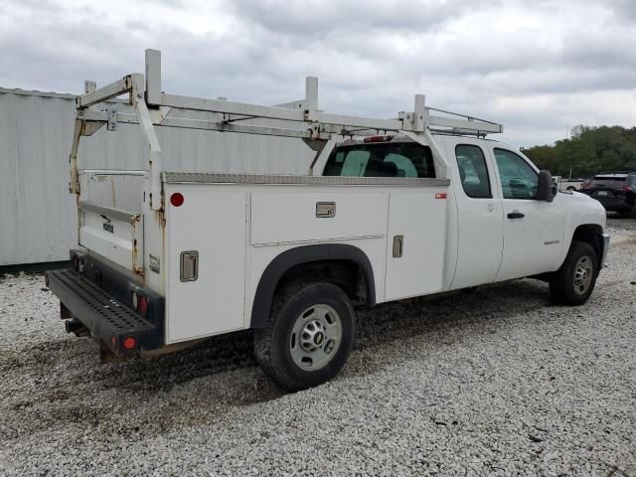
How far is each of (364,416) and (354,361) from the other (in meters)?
1.10

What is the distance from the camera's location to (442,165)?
16.4 feet

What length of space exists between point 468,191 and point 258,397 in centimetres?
276

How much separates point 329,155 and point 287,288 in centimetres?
257

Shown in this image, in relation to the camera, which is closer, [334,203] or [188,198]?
[188,198]

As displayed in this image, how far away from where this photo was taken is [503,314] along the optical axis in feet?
21.5

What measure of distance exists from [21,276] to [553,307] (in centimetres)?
745

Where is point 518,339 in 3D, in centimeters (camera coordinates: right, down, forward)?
(205, 103, 557)

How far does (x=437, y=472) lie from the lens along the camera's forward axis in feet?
10.2

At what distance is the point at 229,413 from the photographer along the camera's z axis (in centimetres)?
375

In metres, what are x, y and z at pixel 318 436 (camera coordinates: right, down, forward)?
(0.00, 1.25, 3.45)

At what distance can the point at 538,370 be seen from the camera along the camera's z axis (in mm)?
4715

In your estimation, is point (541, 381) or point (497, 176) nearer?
point (541, 381)

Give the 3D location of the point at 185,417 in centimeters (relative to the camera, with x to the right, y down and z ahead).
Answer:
(-90, 122, 371)

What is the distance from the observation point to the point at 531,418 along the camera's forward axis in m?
3.78

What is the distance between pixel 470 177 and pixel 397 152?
0.76 meters

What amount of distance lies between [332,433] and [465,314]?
3.43m

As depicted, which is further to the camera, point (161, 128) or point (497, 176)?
point (161, 128)

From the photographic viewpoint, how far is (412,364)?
4.78 metres

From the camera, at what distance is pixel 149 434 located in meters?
3.46

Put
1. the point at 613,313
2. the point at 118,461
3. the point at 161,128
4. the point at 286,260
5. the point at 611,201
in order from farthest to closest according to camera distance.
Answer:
the point at 611,201 → the point at 161,128 → the point at 613,313 → the point at 286,260 → the point at 118,461

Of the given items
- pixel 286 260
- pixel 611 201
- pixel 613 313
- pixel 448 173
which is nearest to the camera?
pixel 286 260

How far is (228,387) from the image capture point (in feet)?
13.9
